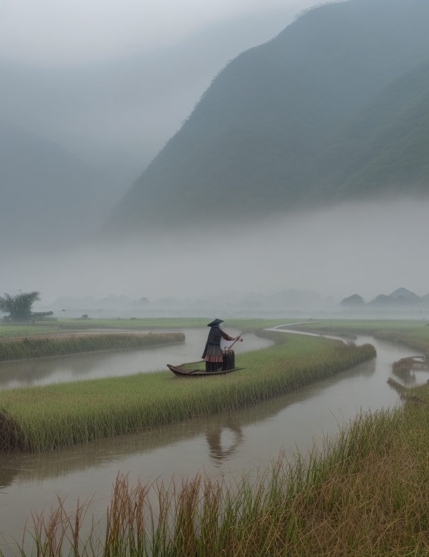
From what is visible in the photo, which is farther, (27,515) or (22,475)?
(22,475)

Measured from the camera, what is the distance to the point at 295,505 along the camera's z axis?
492 centimetres

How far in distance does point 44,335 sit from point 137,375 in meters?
17.9

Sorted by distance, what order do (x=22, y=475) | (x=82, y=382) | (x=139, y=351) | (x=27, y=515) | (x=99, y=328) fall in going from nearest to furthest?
(x=27, y=515)
(x=22, y=475)
(x=82, y=382)
(x=139, y=351)
(x=99, y=328)

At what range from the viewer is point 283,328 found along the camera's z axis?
5566 centimetres

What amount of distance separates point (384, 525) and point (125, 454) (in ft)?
17.8

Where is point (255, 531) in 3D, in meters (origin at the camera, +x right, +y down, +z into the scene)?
(0.37, 2.33, 4.51)

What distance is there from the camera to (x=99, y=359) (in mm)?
27047

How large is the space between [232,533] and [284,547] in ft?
1.54

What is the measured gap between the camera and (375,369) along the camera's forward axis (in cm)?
2108

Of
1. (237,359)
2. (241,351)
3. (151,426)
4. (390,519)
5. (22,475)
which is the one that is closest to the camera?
(390,519)

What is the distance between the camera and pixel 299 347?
25188mm

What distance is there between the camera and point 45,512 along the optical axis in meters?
6.14

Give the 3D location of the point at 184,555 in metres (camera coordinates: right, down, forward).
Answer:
(-0.25, 2.31, 4.10)

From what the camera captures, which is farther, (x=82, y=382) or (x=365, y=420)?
(x=82, y=382)

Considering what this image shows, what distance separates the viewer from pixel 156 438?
32.3 ft

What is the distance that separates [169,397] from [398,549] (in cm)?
795

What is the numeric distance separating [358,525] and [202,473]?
3.27m

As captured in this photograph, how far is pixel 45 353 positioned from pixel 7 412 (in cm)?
1981

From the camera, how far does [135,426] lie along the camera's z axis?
10445 mm

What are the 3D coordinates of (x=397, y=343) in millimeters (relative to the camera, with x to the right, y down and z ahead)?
(13842, 4902, 37219)

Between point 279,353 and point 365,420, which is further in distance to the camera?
point 279,353

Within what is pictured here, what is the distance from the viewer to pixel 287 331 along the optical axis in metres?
48.3
